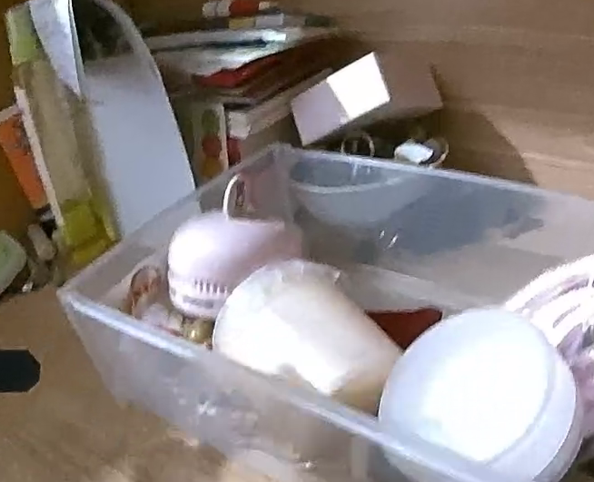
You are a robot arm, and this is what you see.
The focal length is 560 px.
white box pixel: (349,93)
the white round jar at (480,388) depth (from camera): 15 cm.
